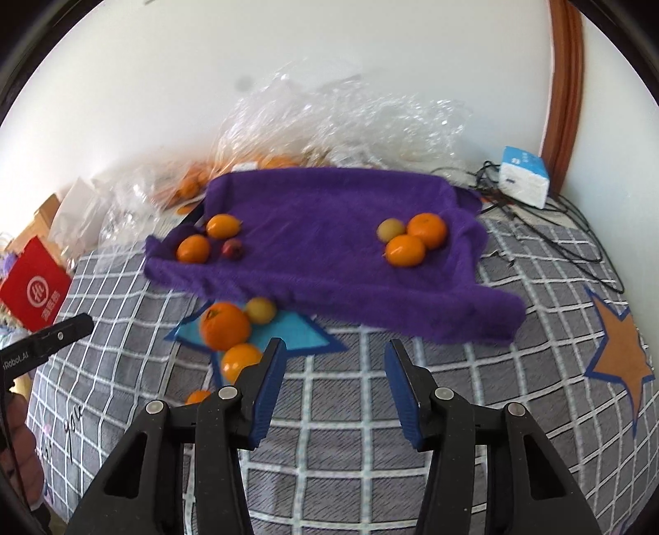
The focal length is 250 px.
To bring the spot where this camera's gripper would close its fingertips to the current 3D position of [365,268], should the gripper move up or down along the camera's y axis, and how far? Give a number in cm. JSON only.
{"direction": "up", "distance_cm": 4.7}

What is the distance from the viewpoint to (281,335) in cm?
20.6

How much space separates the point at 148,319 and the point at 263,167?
0.904ft

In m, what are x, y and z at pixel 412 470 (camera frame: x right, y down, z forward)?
(0.051, 0.124, 0.126)

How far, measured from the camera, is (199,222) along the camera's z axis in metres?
0.298

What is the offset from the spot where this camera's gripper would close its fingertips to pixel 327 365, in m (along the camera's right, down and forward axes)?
(-0.007, 0.028, 0.056)

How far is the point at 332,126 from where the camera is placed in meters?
0.367

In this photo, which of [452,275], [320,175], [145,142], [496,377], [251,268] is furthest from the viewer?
[145,142]

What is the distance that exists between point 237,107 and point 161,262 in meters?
0.296

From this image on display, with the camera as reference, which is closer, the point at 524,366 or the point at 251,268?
the point at 524,366

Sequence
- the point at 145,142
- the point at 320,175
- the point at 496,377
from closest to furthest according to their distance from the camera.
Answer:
the point at 496,377 < the point at 320,175 < the point at 145,142

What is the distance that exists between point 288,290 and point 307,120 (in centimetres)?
32.7

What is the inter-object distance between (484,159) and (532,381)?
1.512 feet

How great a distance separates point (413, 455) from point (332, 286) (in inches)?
5.34

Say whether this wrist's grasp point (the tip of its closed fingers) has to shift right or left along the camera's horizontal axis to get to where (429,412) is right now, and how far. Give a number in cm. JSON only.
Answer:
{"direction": "right", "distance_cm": 2.9}

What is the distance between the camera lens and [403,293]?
0.179 meters

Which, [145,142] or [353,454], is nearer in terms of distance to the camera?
[353,454]

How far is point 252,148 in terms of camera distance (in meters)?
0.381

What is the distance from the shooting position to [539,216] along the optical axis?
0.292m

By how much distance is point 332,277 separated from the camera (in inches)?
9.28

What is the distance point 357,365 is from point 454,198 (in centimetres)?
21.7

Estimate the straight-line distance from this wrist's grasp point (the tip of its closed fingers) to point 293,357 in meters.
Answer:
0.076

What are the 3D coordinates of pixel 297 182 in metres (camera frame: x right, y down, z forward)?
(-0.052, -0.140, 0.340)

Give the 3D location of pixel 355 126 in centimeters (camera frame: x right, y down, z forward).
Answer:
(3.4, -24.8, 35.5)

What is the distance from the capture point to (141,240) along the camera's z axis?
1.010ft

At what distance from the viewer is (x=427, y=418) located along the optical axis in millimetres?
67

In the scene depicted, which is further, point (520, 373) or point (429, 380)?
point (520, 373)
